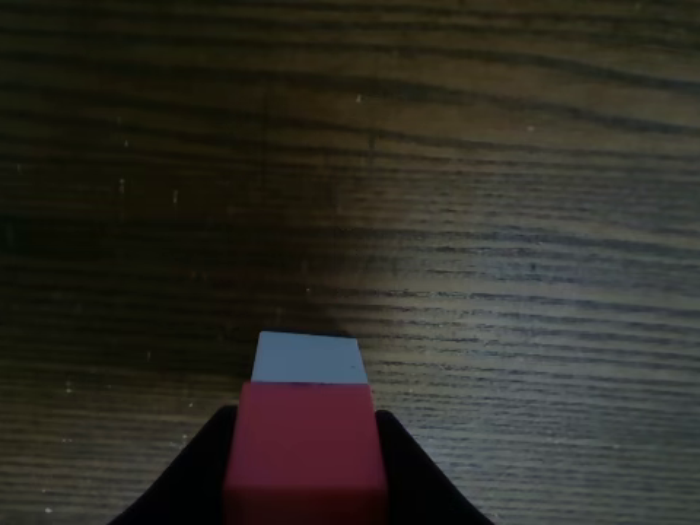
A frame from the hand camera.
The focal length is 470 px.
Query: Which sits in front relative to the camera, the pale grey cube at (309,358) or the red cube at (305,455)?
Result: The red cube.
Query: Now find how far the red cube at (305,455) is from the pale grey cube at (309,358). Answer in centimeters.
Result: 3.7 centimetres.
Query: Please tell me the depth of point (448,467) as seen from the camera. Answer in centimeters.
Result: 14.0 centimetres.
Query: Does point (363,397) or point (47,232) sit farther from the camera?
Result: Point (47,232).
